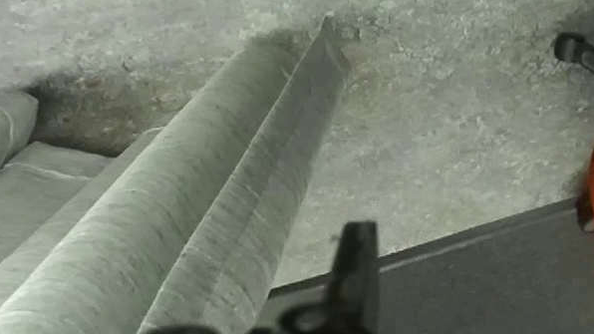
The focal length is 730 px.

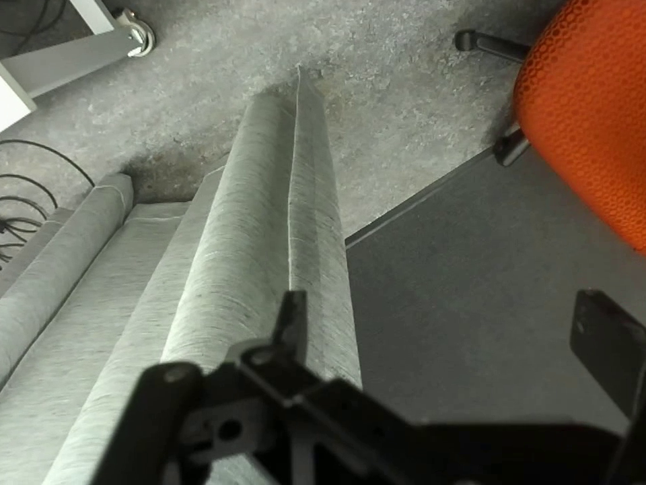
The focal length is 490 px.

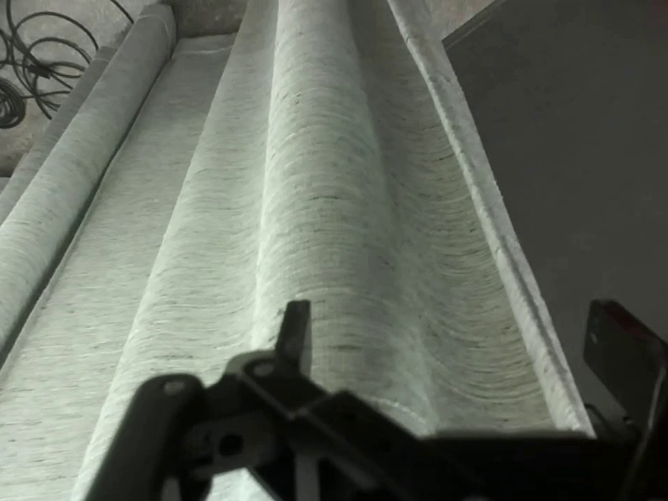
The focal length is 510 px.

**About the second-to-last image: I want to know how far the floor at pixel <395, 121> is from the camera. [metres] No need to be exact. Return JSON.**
{"estimate_m": 1.4}

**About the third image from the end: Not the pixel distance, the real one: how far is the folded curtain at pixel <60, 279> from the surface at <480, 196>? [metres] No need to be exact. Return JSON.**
{"estimate_m": 1.1}

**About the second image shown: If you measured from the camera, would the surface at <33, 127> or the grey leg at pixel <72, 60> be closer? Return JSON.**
{"estimate": "grey leg at pixel <72, 60>"}

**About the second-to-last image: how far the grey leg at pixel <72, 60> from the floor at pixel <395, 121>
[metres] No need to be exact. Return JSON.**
{"estimate_m": 0.9}

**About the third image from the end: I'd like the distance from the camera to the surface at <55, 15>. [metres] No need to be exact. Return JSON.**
{"estimate_m": 1.5}

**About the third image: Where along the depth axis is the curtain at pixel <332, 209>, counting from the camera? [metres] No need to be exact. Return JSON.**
{"estimate_m": 0.3}

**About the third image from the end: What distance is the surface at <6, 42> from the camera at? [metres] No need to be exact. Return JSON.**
{"estimate_m": 1.5}

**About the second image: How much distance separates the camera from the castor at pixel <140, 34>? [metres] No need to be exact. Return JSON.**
{"estimate_m": 1.2}

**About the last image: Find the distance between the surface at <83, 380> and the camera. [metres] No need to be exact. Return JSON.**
{"estimate_m": 0.6}

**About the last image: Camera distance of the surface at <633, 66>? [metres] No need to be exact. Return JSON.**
{"estimate_m": 1.5}

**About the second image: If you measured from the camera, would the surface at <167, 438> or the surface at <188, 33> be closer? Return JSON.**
{"estimate": "surface at <167, 438>"}

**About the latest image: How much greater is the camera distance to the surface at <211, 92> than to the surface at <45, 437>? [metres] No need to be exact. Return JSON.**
{"estimate_m": 0.6}

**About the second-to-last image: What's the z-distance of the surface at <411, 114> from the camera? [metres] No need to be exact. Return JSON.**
{"estimate_m": 1.4}

